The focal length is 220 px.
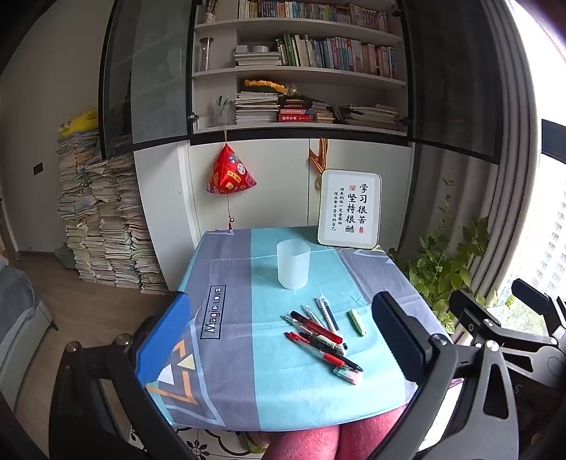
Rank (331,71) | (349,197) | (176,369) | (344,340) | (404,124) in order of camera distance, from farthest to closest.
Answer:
(404,124)
(331,71)
(349,197)
(344,340)
(176,369)

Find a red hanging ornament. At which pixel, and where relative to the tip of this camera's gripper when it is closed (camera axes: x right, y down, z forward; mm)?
(230, 173), offset (-197, -244, 625)

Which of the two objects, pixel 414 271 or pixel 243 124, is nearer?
pixel 414 271

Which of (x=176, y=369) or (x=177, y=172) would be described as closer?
(x=176, y=369)

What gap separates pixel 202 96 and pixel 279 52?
15.70 inches

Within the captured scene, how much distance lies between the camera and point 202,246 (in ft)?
2.17

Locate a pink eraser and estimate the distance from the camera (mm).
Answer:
(348, 375), 278 mm

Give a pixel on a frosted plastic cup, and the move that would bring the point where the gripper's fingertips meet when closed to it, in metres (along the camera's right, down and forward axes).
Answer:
[294, 264], offset (0.021, 0.035, 0.329)

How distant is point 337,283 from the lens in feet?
1.65

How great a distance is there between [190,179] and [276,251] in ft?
1.75

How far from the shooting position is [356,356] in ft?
1.05

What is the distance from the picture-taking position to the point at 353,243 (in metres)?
0.64

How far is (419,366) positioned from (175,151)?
0.93 m

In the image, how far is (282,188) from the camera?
92.7cm

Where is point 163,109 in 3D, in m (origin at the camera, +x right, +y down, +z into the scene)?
(-0.419, -0.421, 0.580)

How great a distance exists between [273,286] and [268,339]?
0.512 feet

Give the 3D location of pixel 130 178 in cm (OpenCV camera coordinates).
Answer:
(-76.0, -26.2, 85.3)

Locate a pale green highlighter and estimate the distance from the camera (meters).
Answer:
(357, 321), 0.382 meters

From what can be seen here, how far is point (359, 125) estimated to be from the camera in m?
0.90

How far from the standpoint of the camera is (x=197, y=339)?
0.35 m

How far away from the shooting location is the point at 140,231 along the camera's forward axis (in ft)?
3.28

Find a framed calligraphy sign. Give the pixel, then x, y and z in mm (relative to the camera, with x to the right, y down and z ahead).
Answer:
(350, 209), at (204, -68, 644)
